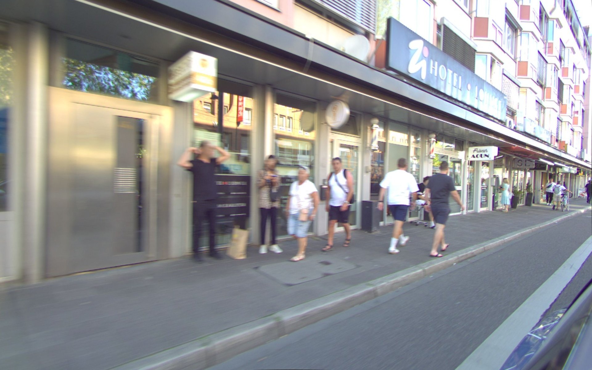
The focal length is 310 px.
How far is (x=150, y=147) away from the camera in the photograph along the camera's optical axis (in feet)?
14.9

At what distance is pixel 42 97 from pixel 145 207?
5.83ft

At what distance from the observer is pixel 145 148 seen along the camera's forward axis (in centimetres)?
447

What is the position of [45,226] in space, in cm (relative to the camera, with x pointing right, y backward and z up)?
(-299, -372, -52)

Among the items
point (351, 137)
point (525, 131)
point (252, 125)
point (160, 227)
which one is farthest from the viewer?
point (525, 131)

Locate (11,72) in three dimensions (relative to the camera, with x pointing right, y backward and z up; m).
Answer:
(-3.23, -3.53, 1.21)

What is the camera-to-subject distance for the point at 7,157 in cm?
361

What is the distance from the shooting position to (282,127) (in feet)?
25.7

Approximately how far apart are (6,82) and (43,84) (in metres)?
0.35

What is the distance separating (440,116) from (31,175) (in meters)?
8.93

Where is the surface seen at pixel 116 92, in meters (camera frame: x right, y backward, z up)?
(-2.58, -4.49, 1.26)

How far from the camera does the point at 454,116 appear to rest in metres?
9.30

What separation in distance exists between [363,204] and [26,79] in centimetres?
680

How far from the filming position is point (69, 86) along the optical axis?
4068 millimetres

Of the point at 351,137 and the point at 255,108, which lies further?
the point at 351,137

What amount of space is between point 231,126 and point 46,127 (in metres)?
4.08

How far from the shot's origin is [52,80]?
12.5 ft

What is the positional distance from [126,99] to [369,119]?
18.9 feet

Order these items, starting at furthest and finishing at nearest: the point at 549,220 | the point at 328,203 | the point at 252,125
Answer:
the point at 549,220, the point at 328,203, the point at 252,125

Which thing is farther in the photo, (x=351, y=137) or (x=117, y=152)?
(x=351, y=137)

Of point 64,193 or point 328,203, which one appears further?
point 328,203

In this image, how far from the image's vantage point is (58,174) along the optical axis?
150 inches

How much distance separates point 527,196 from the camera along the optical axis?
62.3ft
